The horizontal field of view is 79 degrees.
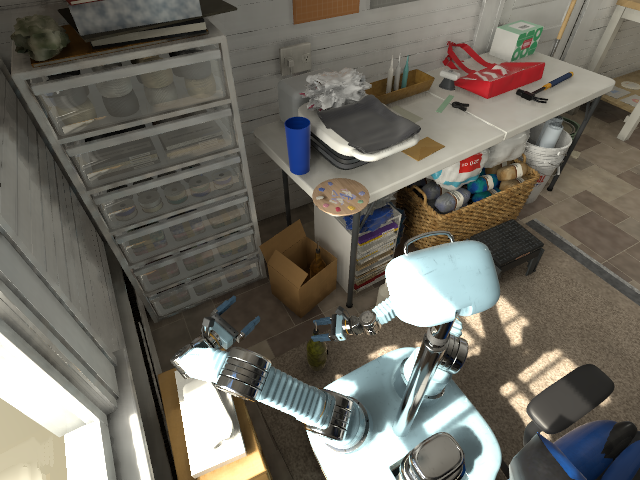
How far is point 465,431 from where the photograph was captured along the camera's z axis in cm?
119.5

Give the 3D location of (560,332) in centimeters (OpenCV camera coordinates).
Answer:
(114.7, 44.1, 185.2)

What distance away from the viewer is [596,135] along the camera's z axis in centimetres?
307.2

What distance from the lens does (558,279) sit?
2.07m

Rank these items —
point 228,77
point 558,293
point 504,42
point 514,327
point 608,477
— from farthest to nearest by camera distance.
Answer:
point 504,42
point 558,293
point 514,327
point 228,77
point 608,477

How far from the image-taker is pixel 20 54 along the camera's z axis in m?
1.13

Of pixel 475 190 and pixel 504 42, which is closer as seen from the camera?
pixel 475 190

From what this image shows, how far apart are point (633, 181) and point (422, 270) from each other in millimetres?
2838

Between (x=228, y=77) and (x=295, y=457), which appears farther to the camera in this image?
(x=295, y=457)

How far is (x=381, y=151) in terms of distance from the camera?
4.414 feet

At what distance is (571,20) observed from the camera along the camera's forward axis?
8.643ft

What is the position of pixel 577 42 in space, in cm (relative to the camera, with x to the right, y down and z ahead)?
(184.1, -141.2, 277.6)

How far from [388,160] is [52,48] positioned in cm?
114.5

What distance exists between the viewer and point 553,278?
81.82 inches

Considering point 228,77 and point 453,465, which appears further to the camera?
point 228,77

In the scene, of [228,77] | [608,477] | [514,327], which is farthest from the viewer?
[514,327]

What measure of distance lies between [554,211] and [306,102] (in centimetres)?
179.5

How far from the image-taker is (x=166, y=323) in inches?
75.14

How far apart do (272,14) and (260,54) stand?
0.17m

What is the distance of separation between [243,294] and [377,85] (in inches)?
49.90

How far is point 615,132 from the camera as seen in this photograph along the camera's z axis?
310.1 cm

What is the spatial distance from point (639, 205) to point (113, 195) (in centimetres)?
299.3

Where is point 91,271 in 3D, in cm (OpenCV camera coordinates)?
(-87.2, 12.0, 148.2)
